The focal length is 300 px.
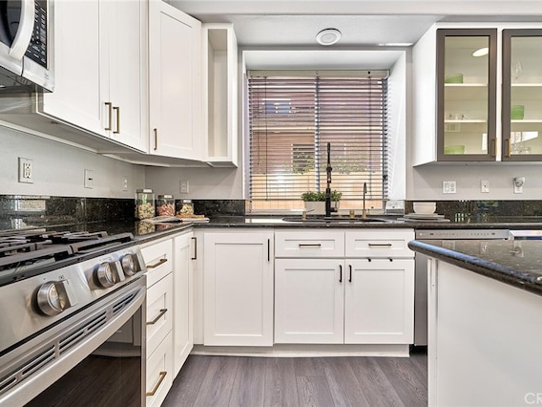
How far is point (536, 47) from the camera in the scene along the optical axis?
2228 mm

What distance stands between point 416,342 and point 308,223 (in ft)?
3.56

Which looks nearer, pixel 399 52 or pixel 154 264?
pixel 154 264

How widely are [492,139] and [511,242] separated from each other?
65.7 inches

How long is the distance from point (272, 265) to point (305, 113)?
5.13 feet

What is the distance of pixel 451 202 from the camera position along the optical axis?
255 centimetres

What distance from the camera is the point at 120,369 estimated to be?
95 cm

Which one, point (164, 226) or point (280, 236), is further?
point (280, 236)

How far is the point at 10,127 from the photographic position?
1207mm

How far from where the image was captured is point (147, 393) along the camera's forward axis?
1234mm

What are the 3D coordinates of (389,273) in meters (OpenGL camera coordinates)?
(0.79, -0.47, -1.97)

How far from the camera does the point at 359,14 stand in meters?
2.11

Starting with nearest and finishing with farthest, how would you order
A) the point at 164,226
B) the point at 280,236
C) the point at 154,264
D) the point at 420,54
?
the point at 154,264
the point at 164,226
the point at 280,236
the point at 420,54

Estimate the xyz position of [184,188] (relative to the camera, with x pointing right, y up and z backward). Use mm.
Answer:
(-747, 128, -2565)

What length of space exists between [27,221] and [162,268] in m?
0.60

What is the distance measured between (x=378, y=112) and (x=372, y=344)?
79.8 inches

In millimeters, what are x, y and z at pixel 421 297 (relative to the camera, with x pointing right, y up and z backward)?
(1014, -635, -1999)

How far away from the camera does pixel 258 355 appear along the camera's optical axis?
2.00 meters

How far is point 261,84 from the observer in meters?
2.81

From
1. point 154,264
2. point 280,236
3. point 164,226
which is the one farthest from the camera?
point 280,236

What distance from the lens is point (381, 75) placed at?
9.23 ft

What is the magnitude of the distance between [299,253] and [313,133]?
1.33 meters

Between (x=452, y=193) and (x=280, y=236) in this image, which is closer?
(x=280, y=236)
